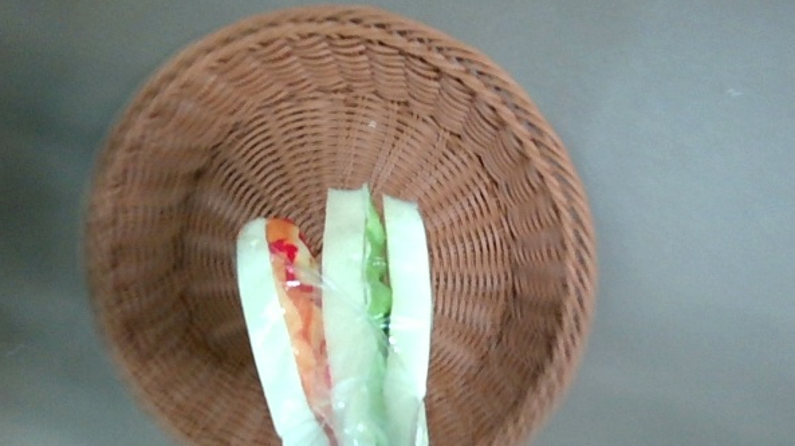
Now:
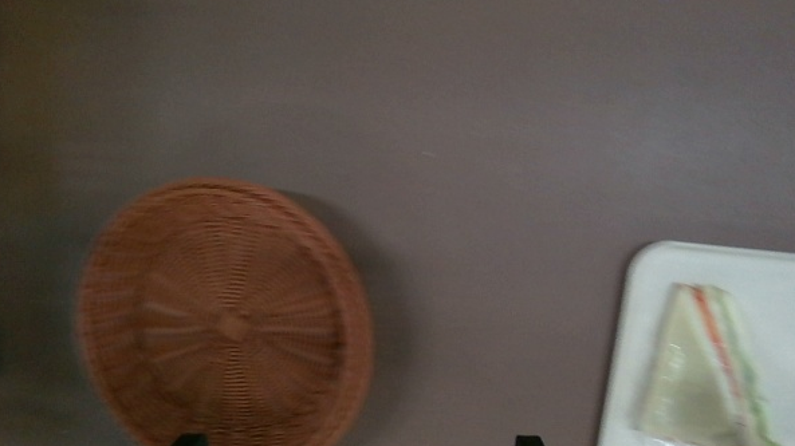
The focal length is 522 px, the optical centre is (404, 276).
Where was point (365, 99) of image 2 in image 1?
out of view
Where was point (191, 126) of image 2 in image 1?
out of view
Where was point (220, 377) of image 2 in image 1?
hidden
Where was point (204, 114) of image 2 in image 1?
out of view
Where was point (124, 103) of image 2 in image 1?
out of view
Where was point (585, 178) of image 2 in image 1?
out of view
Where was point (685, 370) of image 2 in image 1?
out of view
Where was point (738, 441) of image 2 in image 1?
out of view
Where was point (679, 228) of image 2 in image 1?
out of view
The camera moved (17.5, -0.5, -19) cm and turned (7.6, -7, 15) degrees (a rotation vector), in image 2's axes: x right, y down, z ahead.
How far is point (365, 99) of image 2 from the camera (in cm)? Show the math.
Match in image 1: out of view, so can't triangulate
Estimated depth ≈ 48.2 cm
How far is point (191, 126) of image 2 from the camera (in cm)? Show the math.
Match in image 1: out of view, so can't triangulate
Estimated depth ≈ 51.0 cm
